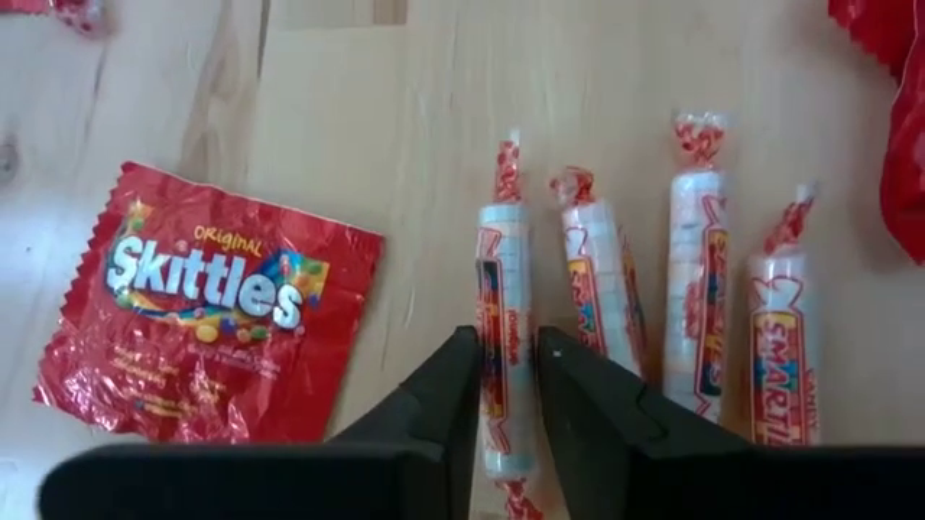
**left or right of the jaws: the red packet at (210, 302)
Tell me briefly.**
Hmm, left.

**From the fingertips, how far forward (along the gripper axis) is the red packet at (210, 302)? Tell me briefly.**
Around 1.6 cm to go.

